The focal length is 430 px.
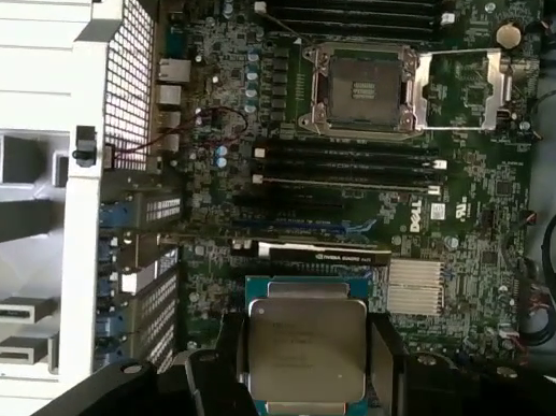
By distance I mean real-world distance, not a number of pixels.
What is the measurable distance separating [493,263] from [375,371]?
25.7cm

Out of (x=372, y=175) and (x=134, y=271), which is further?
(x=372, y=175)

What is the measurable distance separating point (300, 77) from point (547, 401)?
296 millimetres

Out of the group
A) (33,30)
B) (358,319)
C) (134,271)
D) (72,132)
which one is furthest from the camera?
(33,30)

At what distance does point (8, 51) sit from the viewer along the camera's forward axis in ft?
1.206

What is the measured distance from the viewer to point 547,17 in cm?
36.1

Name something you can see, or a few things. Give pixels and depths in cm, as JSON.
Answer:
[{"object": "cpu", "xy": [305, 357], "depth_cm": 15.7}]

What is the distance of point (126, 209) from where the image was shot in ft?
0.787

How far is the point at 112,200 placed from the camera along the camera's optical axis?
0.788ft

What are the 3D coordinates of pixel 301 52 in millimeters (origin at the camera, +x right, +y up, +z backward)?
(19, 128, -346)

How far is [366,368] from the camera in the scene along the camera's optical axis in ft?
0.519

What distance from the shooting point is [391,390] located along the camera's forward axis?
0.399 feet

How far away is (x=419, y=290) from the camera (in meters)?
0.353

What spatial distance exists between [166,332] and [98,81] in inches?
7.82

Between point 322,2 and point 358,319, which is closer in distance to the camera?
point 358,319

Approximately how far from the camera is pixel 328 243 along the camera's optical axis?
286 millimetres

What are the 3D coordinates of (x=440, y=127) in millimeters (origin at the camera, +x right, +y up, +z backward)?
(126, 63, -329)

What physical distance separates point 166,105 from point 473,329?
0.311 m
